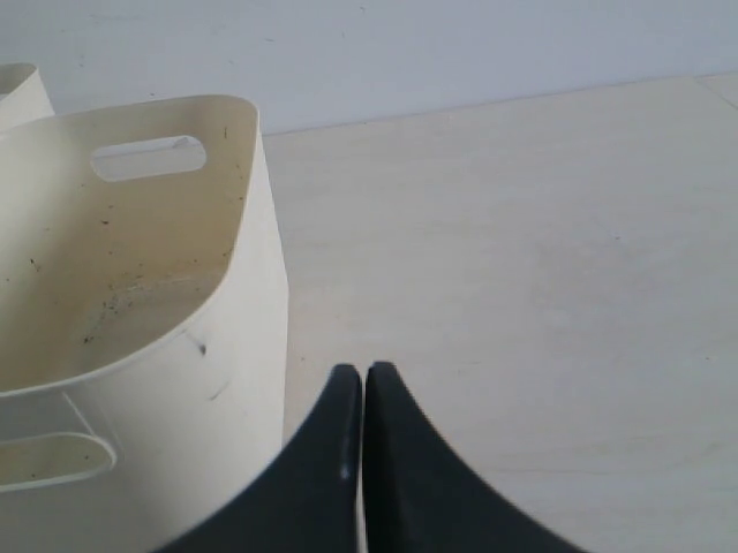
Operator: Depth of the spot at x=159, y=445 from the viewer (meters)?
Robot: 0.192 m
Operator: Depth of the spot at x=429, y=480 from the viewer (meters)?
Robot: 0.074 m
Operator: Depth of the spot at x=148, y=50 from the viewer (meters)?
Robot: 0.607 m
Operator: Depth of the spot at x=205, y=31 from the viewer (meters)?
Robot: 0.597 m
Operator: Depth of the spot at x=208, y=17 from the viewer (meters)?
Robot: 0.589 m
